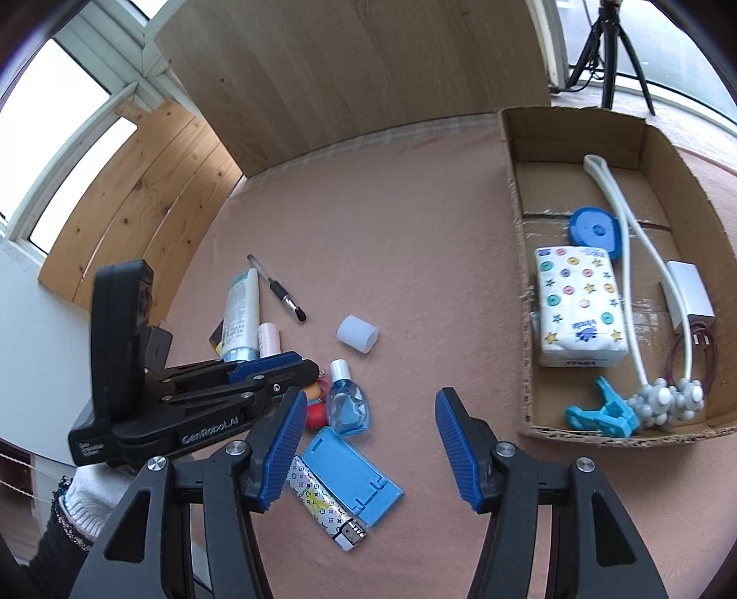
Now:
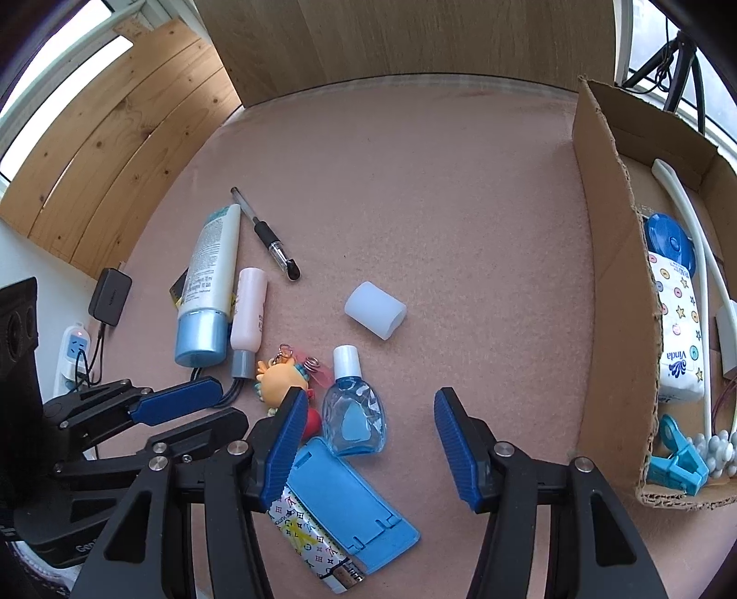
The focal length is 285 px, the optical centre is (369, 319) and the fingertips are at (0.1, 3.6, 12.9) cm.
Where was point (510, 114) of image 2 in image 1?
[455, 155]
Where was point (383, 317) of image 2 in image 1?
[362, 338]
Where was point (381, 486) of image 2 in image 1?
[371, 456]
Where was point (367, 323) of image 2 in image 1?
[352, 344]
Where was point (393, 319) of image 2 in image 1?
[368, 338]
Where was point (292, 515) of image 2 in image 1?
[310, 487]
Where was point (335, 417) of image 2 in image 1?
[335, 410]
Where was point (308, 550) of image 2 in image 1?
[323, 514]
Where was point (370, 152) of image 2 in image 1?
[347, 213]
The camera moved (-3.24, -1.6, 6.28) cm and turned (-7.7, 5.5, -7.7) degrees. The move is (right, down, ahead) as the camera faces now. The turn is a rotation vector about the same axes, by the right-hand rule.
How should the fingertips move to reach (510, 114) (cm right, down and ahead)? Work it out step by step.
Same point in image 1: (455, 155)
Lens distortion: too large to triangulate
Depth ≈ 18.5 cm
Right of the camera ≈ 12.8 cm
Down from the camera ≈ -18.6 cm
From the fingertips = (right, down, depth) − fingertips = (12.8, -18.6, 18.5) − (0.1, 3.6, 12.9) = (12.7, -22.2, 5.6) cm
Between the fingers? no
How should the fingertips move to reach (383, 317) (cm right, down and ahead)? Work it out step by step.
Same point in image 1: (362, 338)
Lens distortion: small
Corrected for the turn = (362, 338) rotated by (7.7, -5.5, 7.7) degrees = (335, 297)
Shift in x = 335 − 383 = -48 px
Pixels from centre = 335 − 369 = -34 px
Depth = (focal length × move right − pixels from centre × move ahead) / shift = (285 × (-3.24) − (-34) × 6.28) / (-48) = (-923.4 − (-213.52)) / (-48) = -709.88 / (-48) = 14.8 cm
Right of the camera = (x − centre x) × depth / focal length = (383 − 369) × 14.8 / 285 = 0.7 cm
Down from the camera = (y − centre y) × depth / focal length = (317 − 319) × 14.8 / 285 = -0.1 cm
From the fingertips = (right, down, depth) − fingertips = (0.7, -0.1, 14.8) − (0.1, 3.6, 12.9) = (0.6, -3.7, 1.9) cm
Between the fingers? no
